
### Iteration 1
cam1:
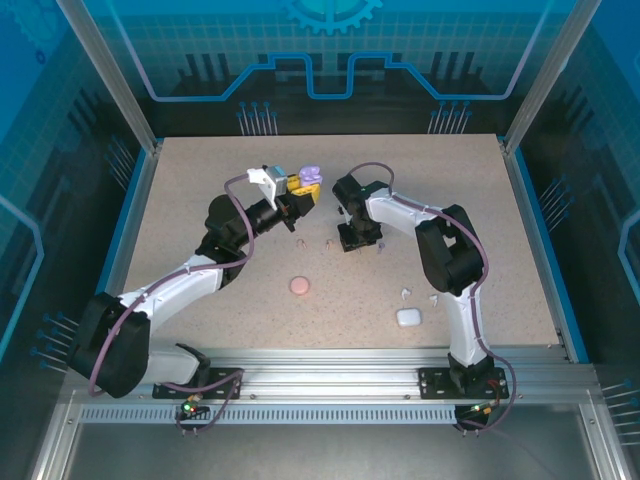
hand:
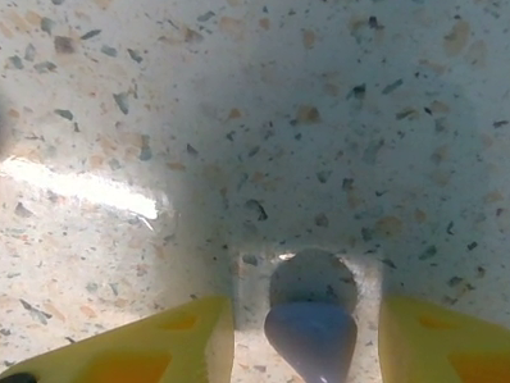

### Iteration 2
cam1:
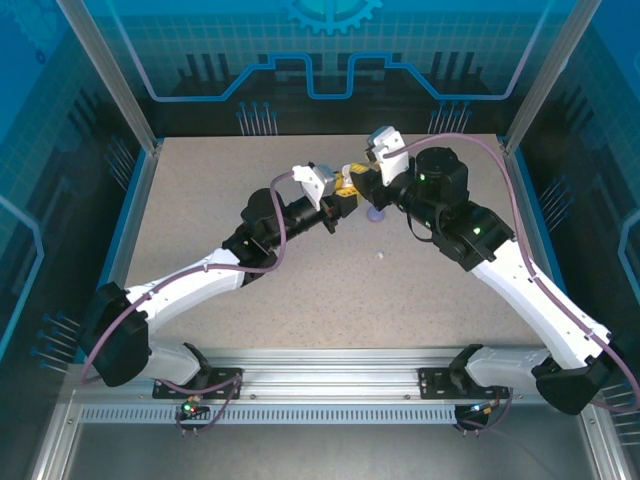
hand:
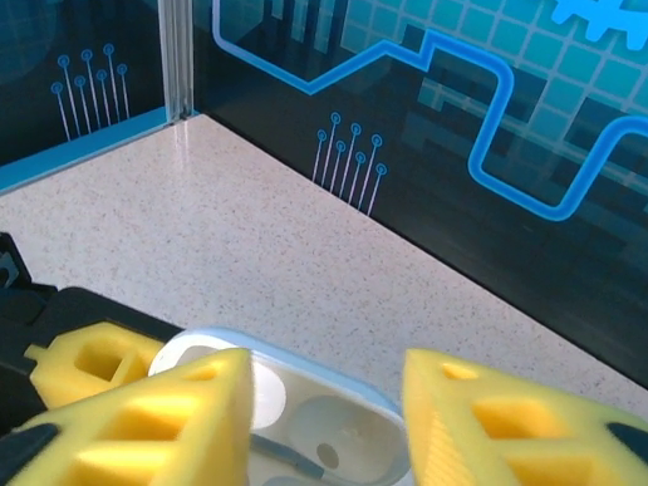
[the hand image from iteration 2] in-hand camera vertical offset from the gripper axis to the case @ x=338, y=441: 2.2 centimeters down
